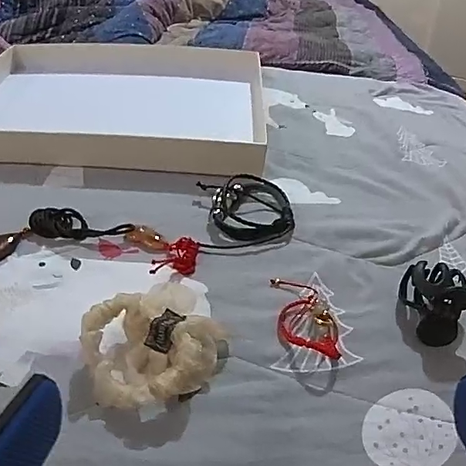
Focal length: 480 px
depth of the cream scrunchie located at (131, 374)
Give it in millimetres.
It's roughly 245 mm from the lens.
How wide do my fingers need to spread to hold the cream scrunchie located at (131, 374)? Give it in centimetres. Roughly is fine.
Something like 8 cm.
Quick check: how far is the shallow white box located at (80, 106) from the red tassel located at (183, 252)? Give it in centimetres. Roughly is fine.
Estimated: 26 cm.
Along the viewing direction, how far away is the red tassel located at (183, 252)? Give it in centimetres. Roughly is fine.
Its depth is about 32 cm.
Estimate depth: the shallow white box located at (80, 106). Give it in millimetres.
Estimated at 479 mm.
